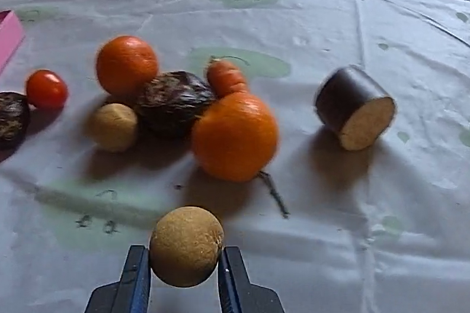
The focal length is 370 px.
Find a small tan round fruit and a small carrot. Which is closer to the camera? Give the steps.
Small tan round fruit: pixel (186, 247), depth ≈ 11.1 cm
Small carrot: pixel (227, 77), depth ≈ 19.2 cm
Comparison: 11.1 < 19.2
Closer: small tan round fruit
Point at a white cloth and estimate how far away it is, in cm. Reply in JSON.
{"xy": [452, 222], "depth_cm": 13.1}
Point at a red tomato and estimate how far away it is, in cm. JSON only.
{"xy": [46, 89], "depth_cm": 21.6}
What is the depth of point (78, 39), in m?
0.282
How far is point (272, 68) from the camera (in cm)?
21.5
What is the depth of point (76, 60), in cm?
26.3
